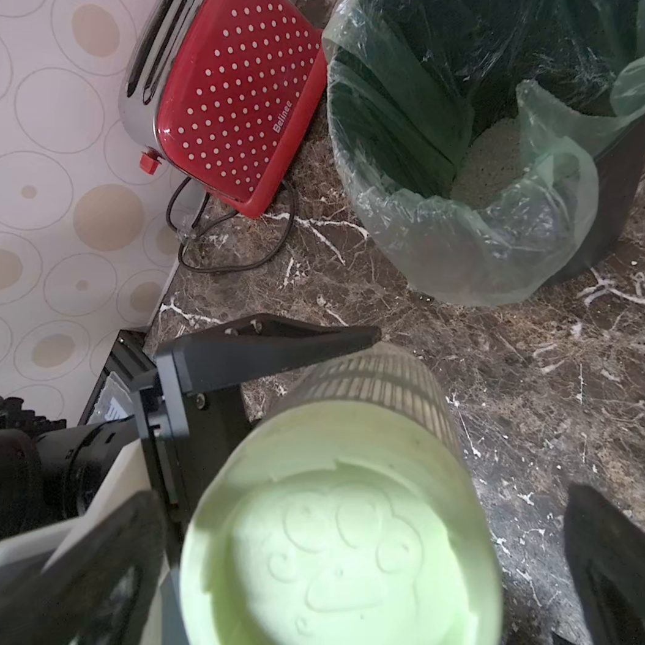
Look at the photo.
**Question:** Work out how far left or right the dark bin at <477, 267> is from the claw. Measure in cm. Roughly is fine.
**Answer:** Close to 6 cm right.

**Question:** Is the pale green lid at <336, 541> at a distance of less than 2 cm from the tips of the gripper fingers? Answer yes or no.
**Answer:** Yes.

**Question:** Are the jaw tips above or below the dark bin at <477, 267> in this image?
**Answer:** In the image, the jaw tips are below the dark bin at <477, 267>.

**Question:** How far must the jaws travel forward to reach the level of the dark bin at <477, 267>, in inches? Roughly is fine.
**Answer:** Approx. 5 in.

